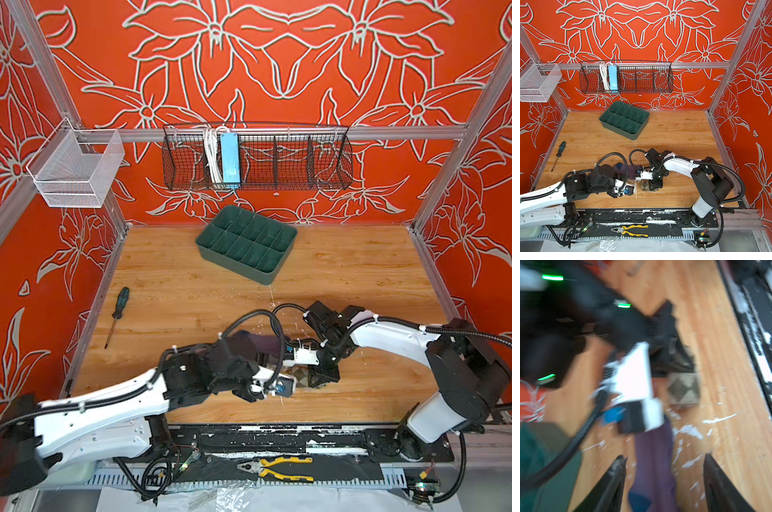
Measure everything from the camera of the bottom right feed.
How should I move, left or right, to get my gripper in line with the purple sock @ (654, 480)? Left, that's it.
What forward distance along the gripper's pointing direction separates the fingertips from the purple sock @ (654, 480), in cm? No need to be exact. 8cm forward.
